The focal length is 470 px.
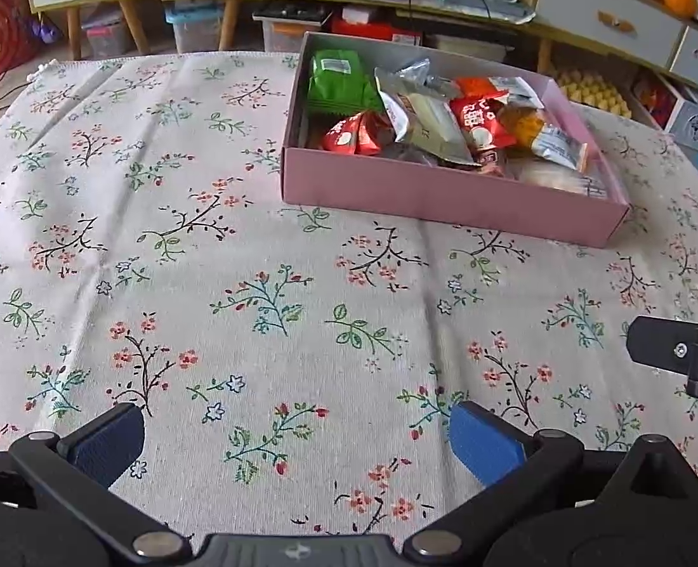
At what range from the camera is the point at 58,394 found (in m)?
0.205

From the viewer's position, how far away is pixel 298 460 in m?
0.206

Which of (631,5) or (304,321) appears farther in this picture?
(631,5)

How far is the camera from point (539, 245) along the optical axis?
1.053 feet

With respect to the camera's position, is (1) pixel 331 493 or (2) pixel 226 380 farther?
(2) pixel 226 380

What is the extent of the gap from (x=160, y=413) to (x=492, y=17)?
1114 millimetres

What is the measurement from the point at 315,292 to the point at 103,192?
172 millimetres

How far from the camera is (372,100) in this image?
333mm

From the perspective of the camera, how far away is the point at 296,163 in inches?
11.06

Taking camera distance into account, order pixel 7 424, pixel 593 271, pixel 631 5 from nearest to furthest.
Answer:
pixel 7 424 → pixel 593 271 → pixel 631 5

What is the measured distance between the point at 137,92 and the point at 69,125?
2.86 inches

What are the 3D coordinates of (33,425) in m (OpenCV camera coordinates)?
(-0.158, 0.072, 0.193)

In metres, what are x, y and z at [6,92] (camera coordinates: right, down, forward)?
(-0.919, -0.540, 0.965)

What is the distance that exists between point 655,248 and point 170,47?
1230mm

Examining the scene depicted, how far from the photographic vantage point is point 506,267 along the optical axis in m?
0.302

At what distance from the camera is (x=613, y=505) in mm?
64

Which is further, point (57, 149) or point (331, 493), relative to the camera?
point (57, 149)

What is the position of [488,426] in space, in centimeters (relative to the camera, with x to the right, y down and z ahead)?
(3.7, 3.6, 11.5)

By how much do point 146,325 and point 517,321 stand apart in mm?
215

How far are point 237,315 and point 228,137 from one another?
0.166 m

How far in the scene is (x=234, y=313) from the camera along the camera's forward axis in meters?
0.252

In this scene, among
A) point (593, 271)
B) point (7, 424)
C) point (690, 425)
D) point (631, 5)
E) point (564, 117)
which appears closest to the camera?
point (7, 424)

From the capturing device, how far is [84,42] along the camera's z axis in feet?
3.467
